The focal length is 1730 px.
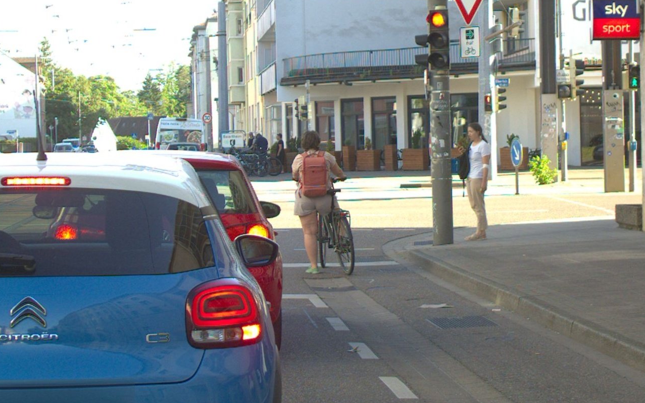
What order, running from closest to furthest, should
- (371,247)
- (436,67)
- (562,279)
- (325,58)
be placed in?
(562,279), (371,247), (436,67), (325,58)

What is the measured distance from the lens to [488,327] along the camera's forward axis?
14.3m

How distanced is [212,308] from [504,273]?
12180mm

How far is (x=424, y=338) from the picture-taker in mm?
13866

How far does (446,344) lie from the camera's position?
43.8 feet

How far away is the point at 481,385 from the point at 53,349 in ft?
19.6

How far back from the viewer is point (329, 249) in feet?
66.9

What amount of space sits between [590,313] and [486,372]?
2.41m

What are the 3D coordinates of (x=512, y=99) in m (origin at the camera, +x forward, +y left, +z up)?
(58.44, -6.41, 3.42)

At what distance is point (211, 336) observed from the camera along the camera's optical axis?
18.8 feet

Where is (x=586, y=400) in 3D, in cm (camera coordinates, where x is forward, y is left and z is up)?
(1025, -155, -116)

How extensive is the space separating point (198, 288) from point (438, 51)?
69020mm

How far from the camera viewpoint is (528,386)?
36.0ft

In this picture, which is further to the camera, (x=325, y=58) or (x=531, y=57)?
(x=325, y=58)

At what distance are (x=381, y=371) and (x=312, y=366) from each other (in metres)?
0.53

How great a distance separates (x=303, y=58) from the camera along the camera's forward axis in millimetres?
73918

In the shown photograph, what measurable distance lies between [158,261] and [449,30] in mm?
69081

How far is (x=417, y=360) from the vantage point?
40.9 ft

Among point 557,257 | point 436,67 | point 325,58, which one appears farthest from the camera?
point 325,58

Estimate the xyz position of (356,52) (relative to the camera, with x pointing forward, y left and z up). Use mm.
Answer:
(73913, -1474, 6321)

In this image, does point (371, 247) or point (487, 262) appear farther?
point (371, 247)

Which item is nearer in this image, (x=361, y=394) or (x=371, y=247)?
(x=361, y=394)

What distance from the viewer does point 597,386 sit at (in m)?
10.8
